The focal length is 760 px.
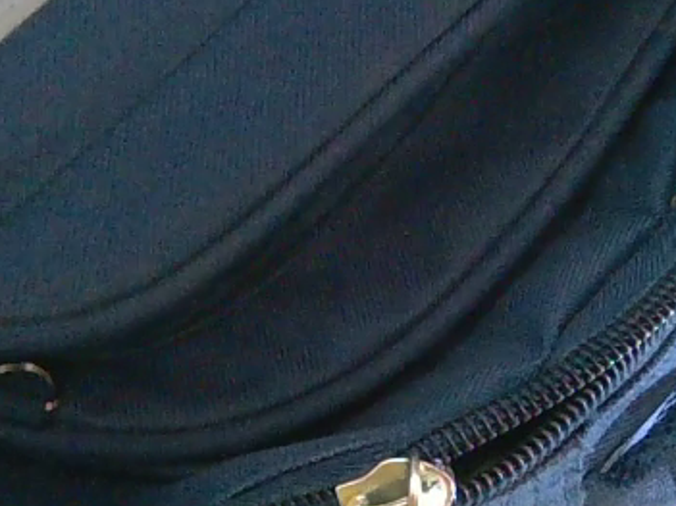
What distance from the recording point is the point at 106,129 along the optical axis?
0.135m

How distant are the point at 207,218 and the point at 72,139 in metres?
0.025

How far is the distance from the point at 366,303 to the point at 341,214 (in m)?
0.018

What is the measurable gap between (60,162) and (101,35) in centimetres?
2.2

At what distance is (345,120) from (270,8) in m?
0.024

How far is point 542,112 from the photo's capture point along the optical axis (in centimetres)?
14.9

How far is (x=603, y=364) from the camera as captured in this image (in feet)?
0.371

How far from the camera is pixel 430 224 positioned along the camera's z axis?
14.4 cm

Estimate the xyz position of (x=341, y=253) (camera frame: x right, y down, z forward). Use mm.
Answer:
(1, 0, 143)

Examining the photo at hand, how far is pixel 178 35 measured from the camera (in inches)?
5.36

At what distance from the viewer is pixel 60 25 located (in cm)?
13.3

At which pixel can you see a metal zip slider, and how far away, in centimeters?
(401, 501), 8.8 centimeters

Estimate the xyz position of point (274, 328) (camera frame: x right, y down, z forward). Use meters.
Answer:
(-0.011, 0.014, 0.139)

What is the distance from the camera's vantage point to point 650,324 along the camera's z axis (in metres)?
0.117

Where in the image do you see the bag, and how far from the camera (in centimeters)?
(272,158), 13.7 centimeters

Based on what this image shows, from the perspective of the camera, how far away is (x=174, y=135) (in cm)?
13.5
